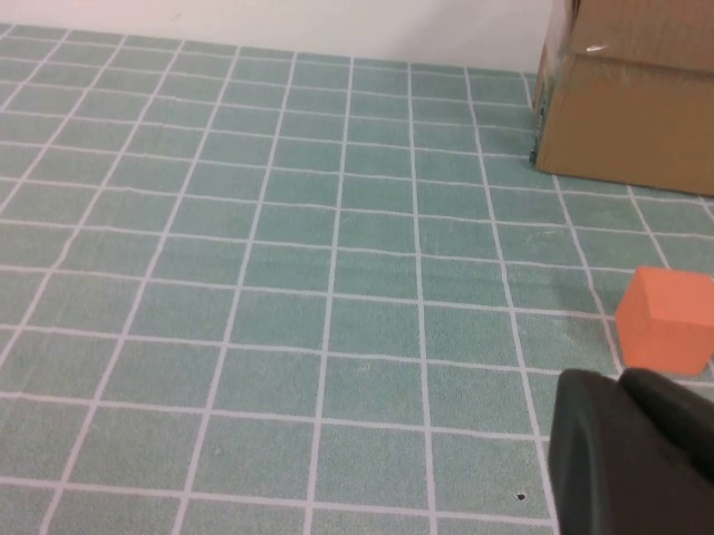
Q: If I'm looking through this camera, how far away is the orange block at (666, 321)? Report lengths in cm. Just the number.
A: 31.6
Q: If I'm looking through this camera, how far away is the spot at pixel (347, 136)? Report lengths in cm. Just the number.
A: 49.5
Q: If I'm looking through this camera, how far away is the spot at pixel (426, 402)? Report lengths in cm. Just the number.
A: 31.4
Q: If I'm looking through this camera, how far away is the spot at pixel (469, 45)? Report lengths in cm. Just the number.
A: 58.9
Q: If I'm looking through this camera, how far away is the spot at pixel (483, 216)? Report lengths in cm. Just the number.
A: 43.1
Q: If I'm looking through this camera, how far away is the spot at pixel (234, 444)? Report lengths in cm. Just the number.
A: 29.1
